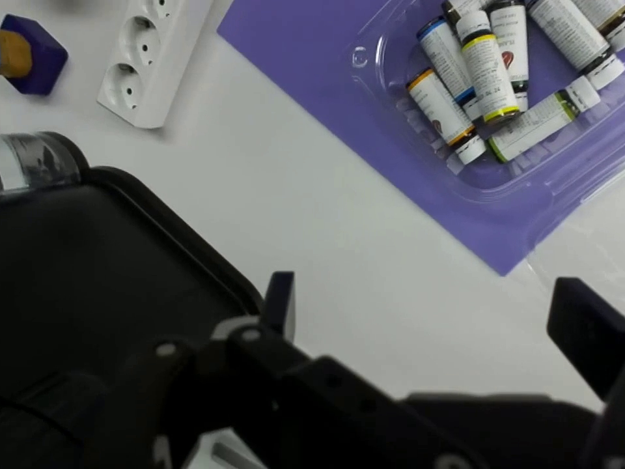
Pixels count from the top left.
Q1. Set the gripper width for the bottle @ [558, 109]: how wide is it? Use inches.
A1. 0.9 in wide.

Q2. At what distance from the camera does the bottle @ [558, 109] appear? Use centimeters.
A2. 33.2 cm from the camera.

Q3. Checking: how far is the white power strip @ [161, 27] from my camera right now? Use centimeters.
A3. Its depth is about 40.1 cm.

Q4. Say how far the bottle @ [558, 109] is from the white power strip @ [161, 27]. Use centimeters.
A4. roughly 32.0 cm

